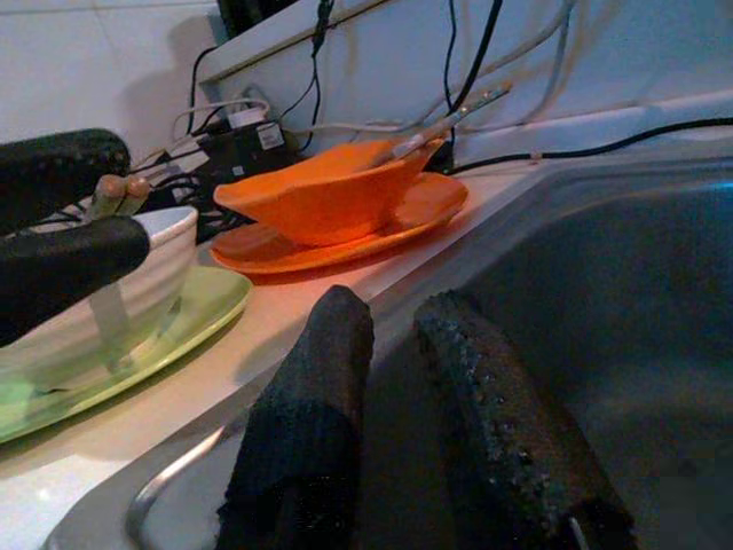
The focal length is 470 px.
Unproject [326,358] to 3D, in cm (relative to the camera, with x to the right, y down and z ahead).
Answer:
(-0.6, 1.4, 7.4)

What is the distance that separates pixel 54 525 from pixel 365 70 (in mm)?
511

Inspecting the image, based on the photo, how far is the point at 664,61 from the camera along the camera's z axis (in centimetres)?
34.9

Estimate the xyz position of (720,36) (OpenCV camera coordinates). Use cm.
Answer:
(25.3, -16.6, 32.3)

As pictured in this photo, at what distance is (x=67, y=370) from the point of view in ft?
0.713

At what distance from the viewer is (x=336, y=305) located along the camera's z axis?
0.095 metres

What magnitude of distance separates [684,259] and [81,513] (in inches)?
13.67

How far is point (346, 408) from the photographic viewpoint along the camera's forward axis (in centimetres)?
6.6

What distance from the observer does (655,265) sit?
300 millimetres

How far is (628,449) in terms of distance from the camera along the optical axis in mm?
307

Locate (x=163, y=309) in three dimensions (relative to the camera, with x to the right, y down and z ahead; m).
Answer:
(-0.109, 0.022, 0.248)

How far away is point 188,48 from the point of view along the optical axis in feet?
2.510

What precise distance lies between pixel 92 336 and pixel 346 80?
458 mm

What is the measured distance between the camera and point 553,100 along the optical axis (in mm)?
414

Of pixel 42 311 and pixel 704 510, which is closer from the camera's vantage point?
pixel 42 311

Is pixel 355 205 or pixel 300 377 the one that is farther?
pixel 355 205

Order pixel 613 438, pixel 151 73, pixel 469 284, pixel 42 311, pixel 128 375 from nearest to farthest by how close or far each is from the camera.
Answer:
pixel 42 311
pixel 128 375
pixel 469 284
pixel 613 438
pixel 151 73

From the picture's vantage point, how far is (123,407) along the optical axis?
0.221 metres

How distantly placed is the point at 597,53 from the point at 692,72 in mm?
71

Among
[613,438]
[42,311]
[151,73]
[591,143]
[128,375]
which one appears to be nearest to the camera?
[42,311]

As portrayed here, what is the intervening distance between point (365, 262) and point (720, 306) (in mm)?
234

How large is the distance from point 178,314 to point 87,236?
0.630 ft

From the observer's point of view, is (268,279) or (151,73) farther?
(151,73)
